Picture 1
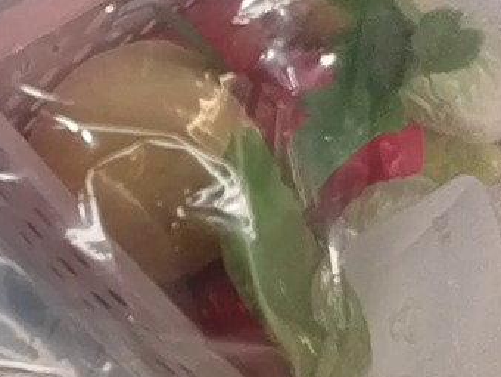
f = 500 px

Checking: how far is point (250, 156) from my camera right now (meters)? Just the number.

0.131

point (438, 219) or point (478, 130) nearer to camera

point (438, 219)

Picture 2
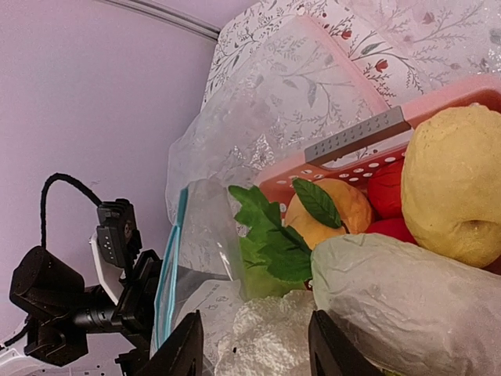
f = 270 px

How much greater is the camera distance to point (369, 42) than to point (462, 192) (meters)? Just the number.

0.172

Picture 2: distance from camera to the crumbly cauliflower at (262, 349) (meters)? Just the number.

0.127

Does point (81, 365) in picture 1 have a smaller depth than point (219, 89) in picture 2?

Yes.

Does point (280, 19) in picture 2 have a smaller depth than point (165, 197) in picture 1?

No.

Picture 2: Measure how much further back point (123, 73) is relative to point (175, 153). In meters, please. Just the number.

0.081

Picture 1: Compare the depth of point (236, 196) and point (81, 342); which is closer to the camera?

point (236, 196)

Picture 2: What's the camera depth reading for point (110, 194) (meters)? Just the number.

0.544

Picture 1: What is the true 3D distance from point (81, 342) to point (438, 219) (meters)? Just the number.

0.123

